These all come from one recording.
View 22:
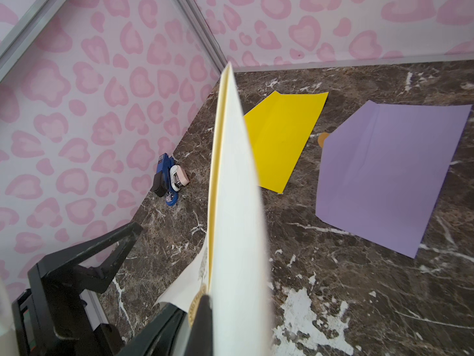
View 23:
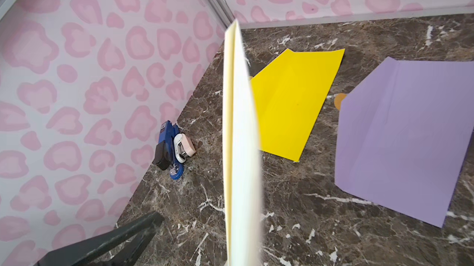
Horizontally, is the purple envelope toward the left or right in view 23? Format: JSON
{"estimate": "right"}
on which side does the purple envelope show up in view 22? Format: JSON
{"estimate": "right"}
